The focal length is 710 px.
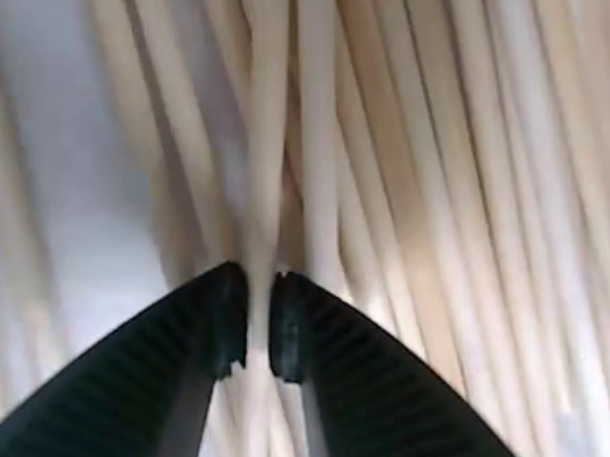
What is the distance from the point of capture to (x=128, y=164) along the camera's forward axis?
0.433 feet

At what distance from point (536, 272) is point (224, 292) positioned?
66mm

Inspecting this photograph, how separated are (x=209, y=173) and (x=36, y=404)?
5.3 centimetres

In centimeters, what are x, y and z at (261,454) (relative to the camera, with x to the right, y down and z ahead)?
(-0.9, 4.4, 14.3)

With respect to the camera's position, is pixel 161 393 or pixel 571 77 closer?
pixel 161 393

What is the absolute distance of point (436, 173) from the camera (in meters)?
0.14

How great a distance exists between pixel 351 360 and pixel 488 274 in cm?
5.2

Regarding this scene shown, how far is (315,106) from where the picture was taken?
127 mm

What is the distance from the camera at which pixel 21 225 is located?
0.423 ft

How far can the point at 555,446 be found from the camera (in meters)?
0.16

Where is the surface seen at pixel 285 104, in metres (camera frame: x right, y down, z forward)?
(-0.004, -0.023, 0.128)

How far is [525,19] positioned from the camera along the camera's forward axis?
13.1 centimetres

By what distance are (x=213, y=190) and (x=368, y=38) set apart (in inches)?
1.60

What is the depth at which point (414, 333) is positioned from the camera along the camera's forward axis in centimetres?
14.6

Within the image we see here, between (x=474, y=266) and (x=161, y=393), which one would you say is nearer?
(x=161, y=393)

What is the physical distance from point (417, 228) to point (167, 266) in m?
0.05

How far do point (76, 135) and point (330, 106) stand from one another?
47 mm

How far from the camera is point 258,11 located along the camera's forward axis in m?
0.12

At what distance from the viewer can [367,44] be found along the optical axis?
0.13m

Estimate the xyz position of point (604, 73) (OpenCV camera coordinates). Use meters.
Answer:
(0.058, -0.030, 0.137)

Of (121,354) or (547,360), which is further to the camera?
(547,360)
